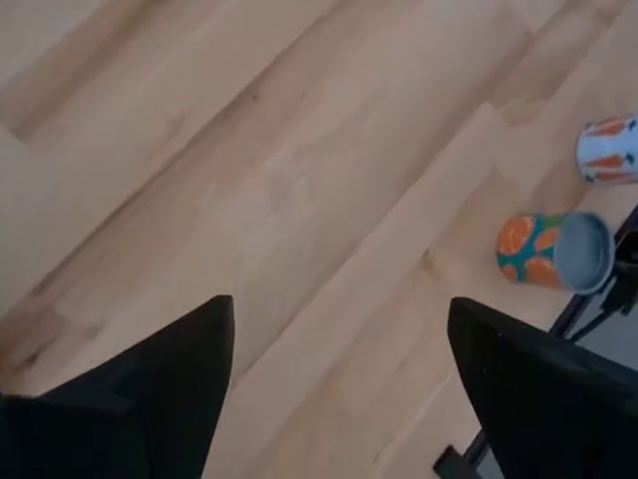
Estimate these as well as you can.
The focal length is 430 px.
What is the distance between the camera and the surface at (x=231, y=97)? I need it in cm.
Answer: 29.2cm.
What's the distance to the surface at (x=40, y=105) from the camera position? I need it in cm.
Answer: 25.0cm.
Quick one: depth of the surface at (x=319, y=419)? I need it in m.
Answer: 0.322m.
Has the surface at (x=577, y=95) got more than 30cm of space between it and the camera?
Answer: Yes.
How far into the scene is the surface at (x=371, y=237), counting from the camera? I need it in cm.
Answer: 33.4cm.
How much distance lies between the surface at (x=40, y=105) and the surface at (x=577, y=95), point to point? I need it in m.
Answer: 0.441m.
